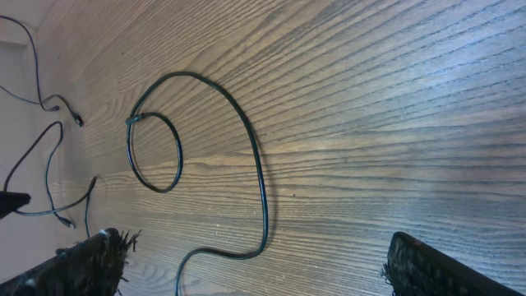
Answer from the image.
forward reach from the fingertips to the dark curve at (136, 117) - 0.308 m
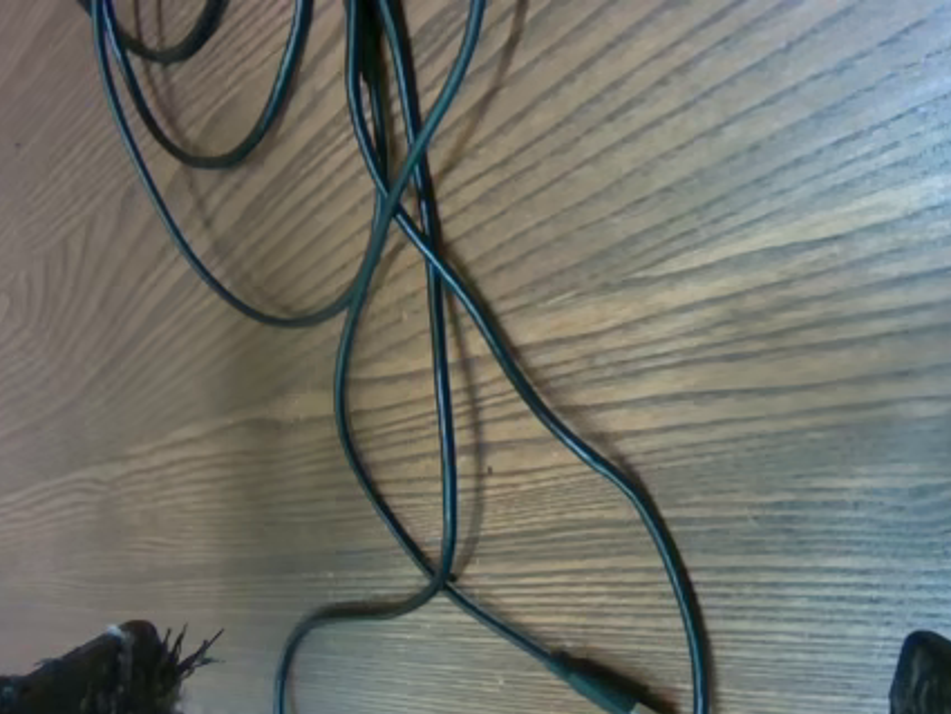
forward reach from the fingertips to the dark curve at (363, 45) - 0.199 m
